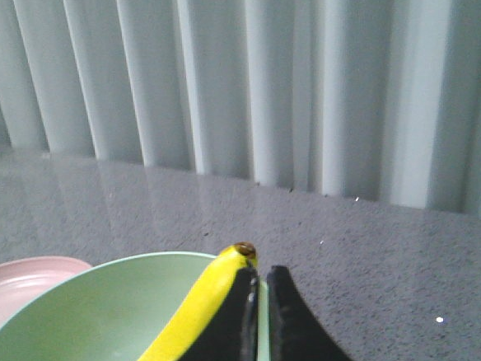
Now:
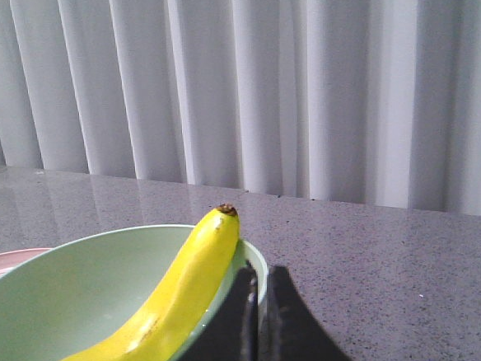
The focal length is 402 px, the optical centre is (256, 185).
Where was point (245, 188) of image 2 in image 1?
[255, 179]
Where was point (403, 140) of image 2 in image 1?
[423, 139]
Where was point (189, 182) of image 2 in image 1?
[198, 171]
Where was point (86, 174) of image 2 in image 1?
[93, 159]
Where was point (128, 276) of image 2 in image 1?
[139, 306]
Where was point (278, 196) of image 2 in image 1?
[290, 191]
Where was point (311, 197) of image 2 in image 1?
[324, 192]
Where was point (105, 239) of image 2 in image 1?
[114, 269]
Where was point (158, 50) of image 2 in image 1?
[164, 34]
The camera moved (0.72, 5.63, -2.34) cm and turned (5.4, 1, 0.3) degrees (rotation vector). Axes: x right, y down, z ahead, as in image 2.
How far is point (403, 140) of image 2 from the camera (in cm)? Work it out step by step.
Match in image 1: (423, 139)
Lens distortion: small
Corrected for the turn = (423, 139) rotated by (-5.4, -1, -0.3) degrees = (414, 176)
Disparity in y = 176 - 140 = 36 px
Pixels from centre = 176 - 185 = -9 px
Depth = (focal length * move down - pixels from centre * move ahead) / disparity = (402 * 5.63 - (-9) * (-2.34)) / 36 = (2263.26 - 21.06) / 36 = 2242.2 / 36 = 62.3 cm
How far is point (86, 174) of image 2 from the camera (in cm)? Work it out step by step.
Match in image 1: (93, 159)
Lens distortion: small
Corrected for the turn = (93, 159) rotated by (-5.4, -1, -0.3) degrees = (85, 198)
Disparity in y = 198 - 174 = 24 px
Pixels from centre = 198 - 185 = 13 px
Depth = (focal length * move down - pixels from centre * move ahead) / disparity = (402 * 5.63 - 13 * (-2.34)) / 24 = (2263.26 - (-30.42)) / 24 = 2293.68 / 24 = 95.6 cm
